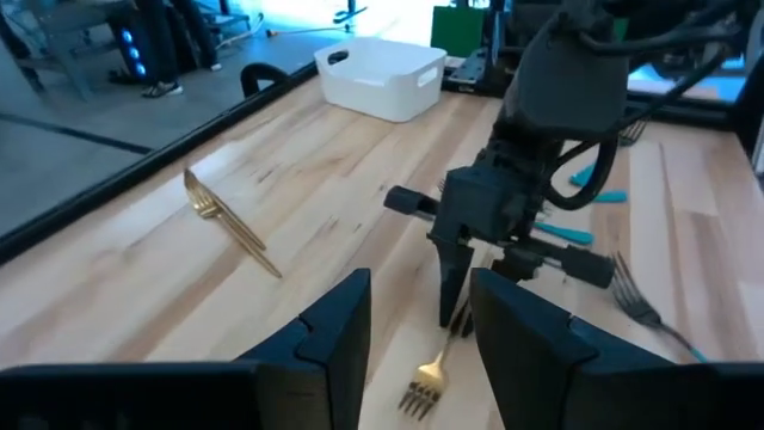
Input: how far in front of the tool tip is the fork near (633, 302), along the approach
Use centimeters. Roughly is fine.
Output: 20
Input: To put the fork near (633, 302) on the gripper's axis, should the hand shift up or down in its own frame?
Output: down
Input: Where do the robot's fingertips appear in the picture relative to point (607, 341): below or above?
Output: above
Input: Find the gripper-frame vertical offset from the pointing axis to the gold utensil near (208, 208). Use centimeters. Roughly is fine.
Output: down 9
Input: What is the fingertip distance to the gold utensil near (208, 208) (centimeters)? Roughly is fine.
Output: 42
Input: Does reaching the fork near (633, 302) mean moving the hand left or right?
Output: right
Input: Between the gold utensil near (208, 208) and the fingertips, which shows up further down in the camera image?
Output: the fingertips
